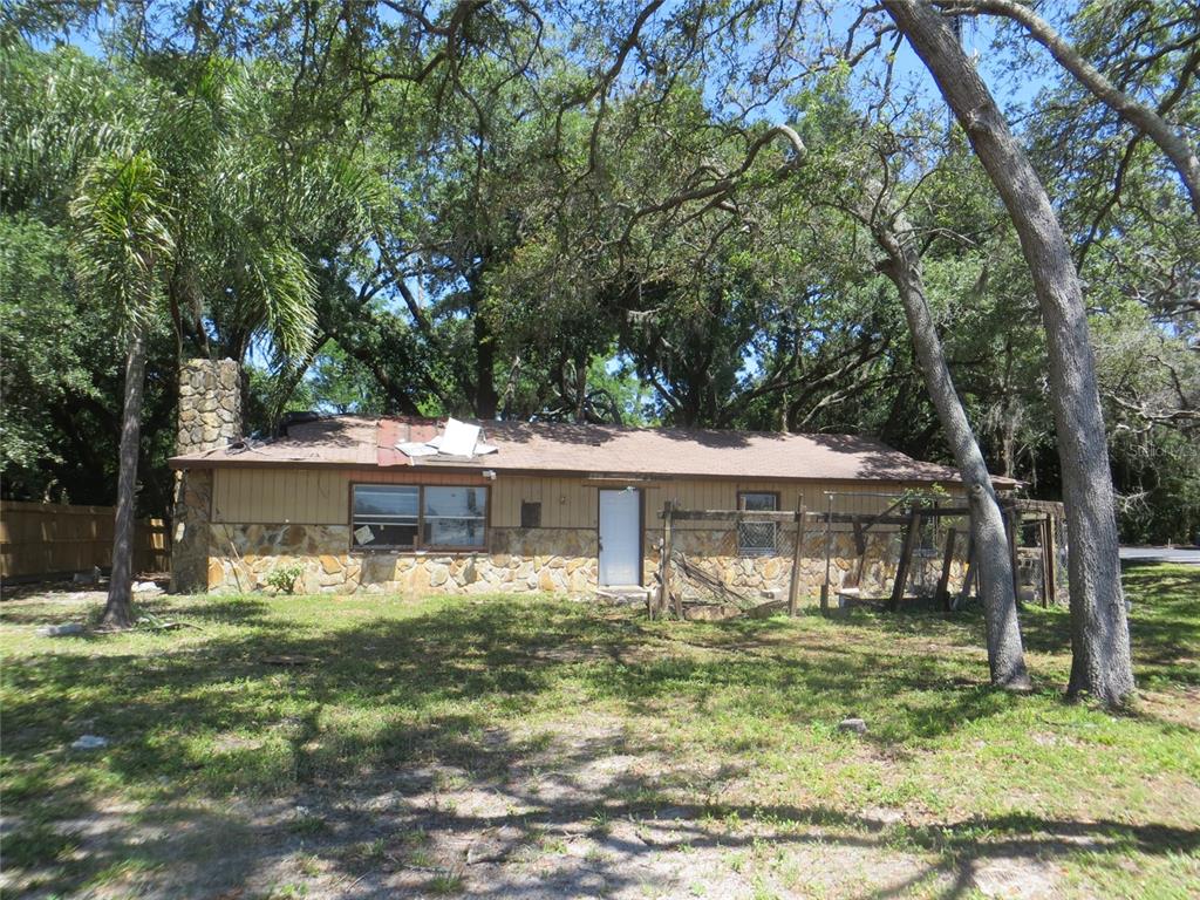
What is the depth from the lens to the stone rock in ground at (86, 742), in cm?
555.9
